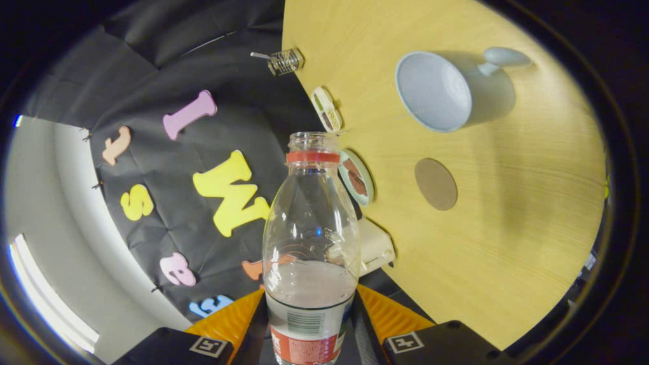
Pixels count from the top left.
1. If you stretched a string from the bottle seen at (311, 257) straight to the coaster seen at (436, 184), how long would it be?
Around 10.1 inches
2. If you stretched a string from the spot at (277, 60) straight to the spot at (341, 333), how long would it be?
Around 29.1 inches
3. If you stretched a string from the spot at (232, 73) straight to the spot at (313, 86), how long would it be?
Around 20.6 inches
4. If you stretched a string from the spot at (320, 304) straight to the spot at (259, 81), how long would it be?
Around 38.4 inches
